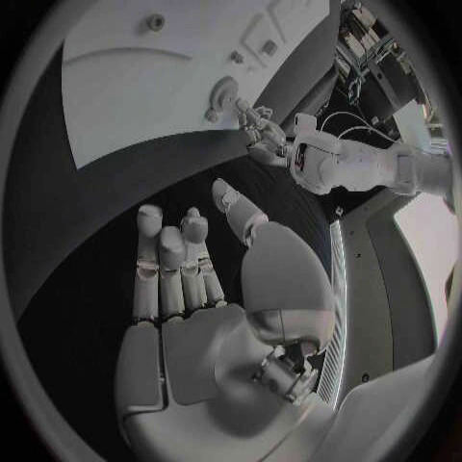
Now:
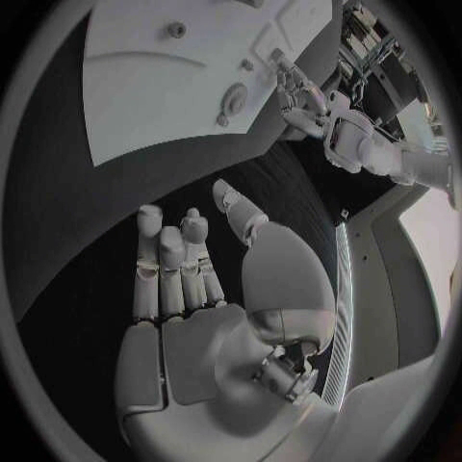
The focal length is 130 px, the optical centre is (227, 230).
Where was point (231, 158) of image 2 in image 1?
[223, 154]
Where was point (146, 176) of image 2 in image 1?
[133, 175]
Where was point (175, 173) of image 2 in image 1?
[164, 171]
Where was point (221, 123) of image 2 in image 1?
[211, 119]
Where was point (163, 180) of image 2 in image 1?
[151, 178]
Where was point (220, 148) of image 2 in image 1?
[211, 145]
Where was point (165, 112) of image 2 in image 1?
[149, 109]
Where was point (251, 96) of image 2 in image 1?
[242, 91]
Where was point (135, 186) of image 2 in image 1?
[122, 185]
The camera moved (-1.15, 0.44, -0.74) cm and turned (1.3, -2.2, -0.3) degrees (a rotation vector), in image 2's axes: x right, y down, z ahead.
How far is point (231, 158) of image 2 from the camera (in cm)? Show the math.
Same point in image 1: (223, 154)
Lens distortion: too large to triangulate
Depth by eye: about 46.2 cm
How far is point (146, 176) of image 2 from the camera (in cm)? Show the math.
Same point in image 1: (133, 175)
Lens distortion: too large to triangulate
Depth by eye: about 20.8 cm
